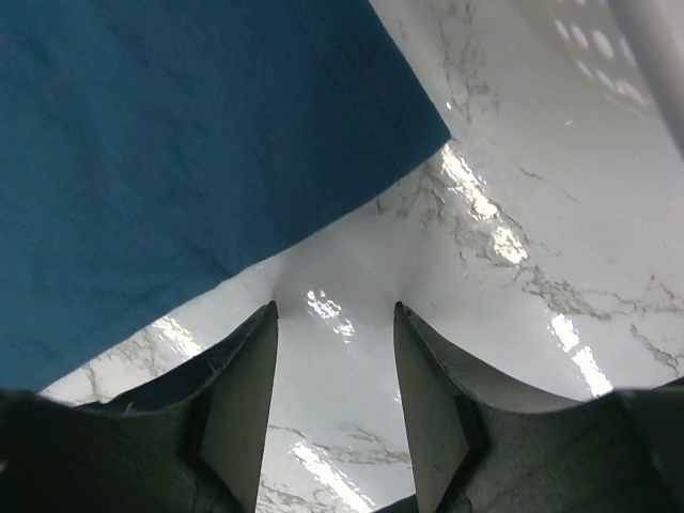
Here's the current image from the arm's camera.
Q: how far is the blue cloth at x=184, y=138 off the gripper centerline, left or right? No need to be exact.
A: 5 centimetres left
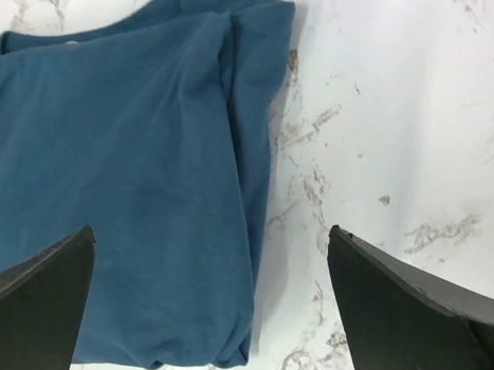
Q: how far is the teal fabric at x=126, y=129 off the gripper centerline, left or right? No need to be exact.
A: 5 centimetres left
